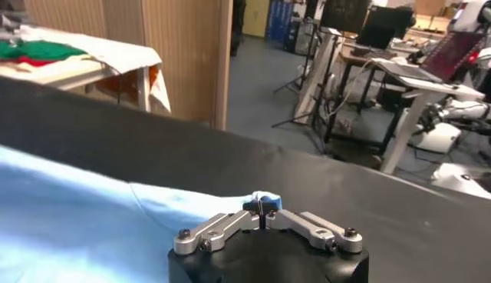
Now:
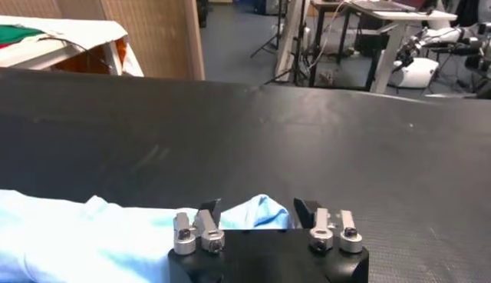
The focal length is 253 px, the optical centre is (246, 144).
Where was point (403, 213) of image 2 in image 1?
out of view
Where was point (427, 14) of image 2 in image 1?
[454, 88]
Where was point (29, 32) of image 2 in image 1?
[74, 52]
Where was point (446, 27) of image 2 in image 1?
[472, 101]
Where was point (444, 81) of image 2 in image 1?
[465, 150]
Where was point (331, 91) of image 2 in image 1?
[346, 165]
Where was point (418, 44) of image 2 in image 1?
[441, 113]
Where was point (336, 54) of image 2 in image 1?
[358, 103]
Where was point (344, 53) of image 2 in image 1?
[366, 104]
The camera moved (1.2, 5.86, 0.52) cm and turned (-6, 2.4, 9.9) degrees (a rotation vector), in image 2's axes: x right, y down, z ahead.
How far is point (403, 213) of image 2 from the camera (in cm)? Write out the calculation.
Same point in image 1: out of view, so can't triangulate
Estimated depth ≈ 25.6 cm
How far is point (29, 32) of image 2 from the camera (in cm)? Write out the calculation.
Same point in image 1: (74, 52)
Lens distortion: small
Corrected for the turn = (74, 52) rotated by (6, -2.4, -9.9) degrees = (34, 52)
Shift in y = 52 - 32 = 20 px
Pixels from centre = 52 - 144 = -92 px
Depth = (focal length * move down - pixels from centre * move ahead) / shift = (253 * 5.86 - (-92) * 0.52) / 20 = (1482.58 - (-47.84)) / 20 = 1530.42 / 20 = 76.5 cm
